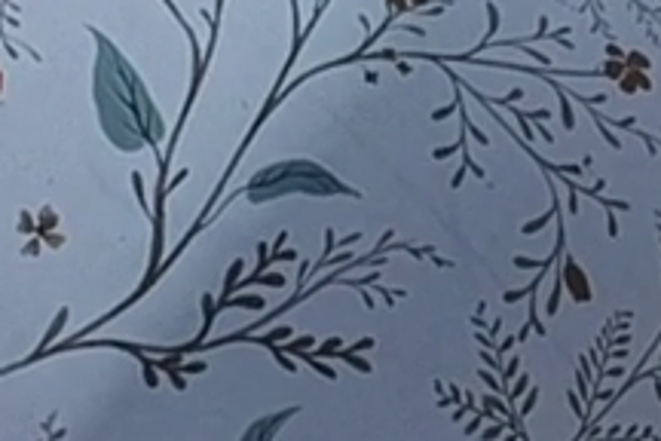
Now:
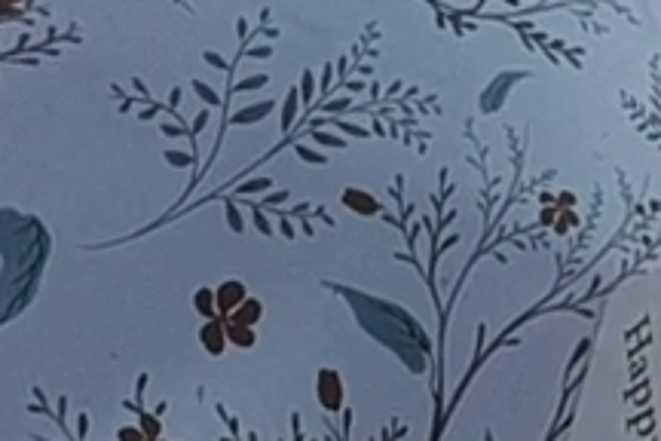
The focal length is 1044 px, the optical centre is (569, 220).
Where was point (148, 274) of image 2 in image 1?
out of view
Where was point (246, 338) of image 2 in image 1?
out of view
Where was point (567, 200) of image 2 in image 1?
out of view
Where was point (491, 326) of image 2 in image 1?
out of view
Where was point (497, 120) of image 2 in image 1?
out of view
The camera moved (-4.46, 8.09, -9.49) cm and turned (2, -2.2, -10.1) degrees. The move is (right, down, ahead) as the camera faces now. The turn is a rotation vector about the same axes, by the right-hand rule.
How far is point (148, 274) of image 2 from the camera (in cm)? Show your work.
Match in image 1: out of view, so can't triangulate
Depth ≈ 21.9 cm
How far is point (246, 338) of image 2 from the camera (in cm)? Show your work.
Match in image 1: out of view, so can't triangulate
Depth ≈ 22.8 cm
